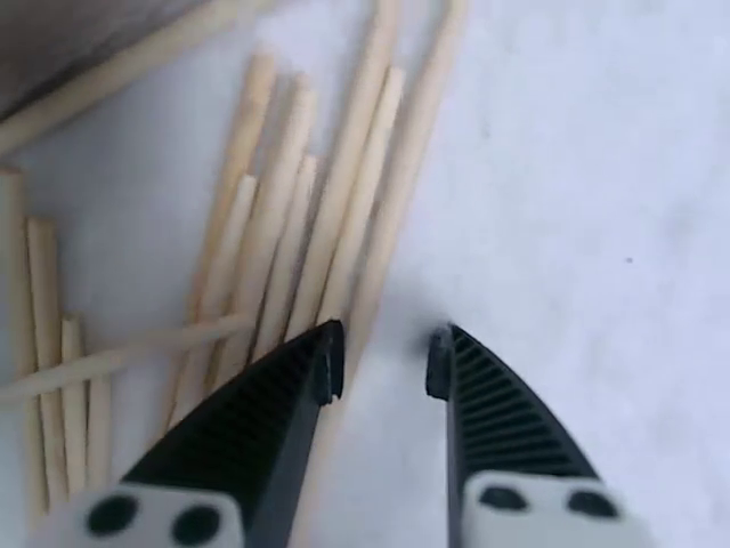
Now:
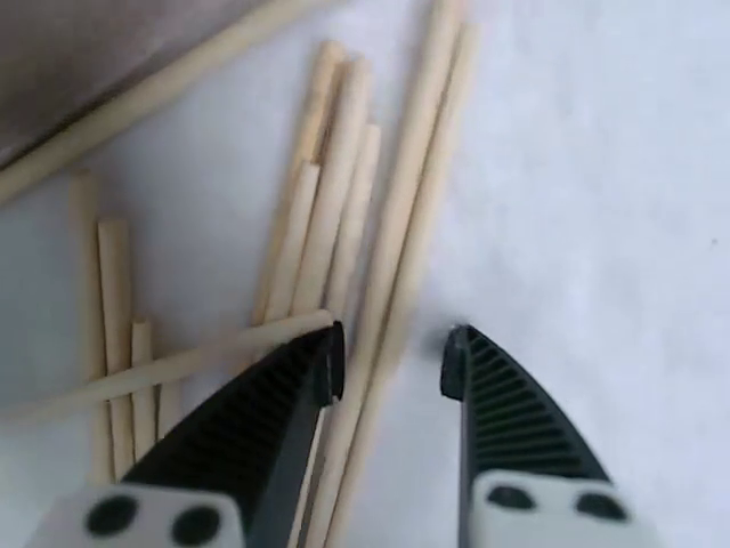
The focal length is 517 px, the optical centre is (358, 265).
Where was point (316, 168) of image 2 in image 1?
[253, 179]
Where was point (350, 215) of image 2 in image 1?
[288, 226]
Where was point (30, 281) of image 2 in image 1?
out of view
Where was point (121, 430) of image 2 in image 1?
[55, 430]
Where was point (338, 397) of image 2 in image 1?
on the gripper
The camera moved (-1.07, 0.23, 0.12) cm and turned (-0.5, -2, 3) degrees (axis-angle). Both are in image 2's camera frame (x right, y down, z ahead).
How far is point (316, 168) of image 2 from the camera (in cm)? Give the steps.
Same point in image 1: (253, 179)
Lens distortion: small
Without the rotation = (253, 179) rotated by (0.5, 2, -3) degrees = (267, 180)
Disparity in x = 267 - 316 = -49 px
Pixels from centre = 267 - 358 = -91 px
Depth = (focal length × move right - pixels from centre × move ahead) / disparity = (517 × (-1.07) - (-91) × 0.12) / (-49) = (-553.19 - (-10.92)) / (-49) = -542.27 / (-49) = 11.1 cm
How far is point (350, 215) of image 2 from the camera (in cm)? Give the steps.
Same point in image 1: (288, 226)
Lens distortion: small
Without the rotation = (288, 226) rotated by (0.5, 2, -3) degrees = (304, 225)
Disparity in x = 304 - 350 = -46 px
Pixels from centre = 304 - 358 = -54 px
Depth = (focal length × move right - pixels from centre × move ahead) / disparity = (517 × (-1.07) - (-54) × 0.12) / (-46) = (-553.19 - (-6.48)) / (-46) = -546.71 / (-46) = 11.9 cm
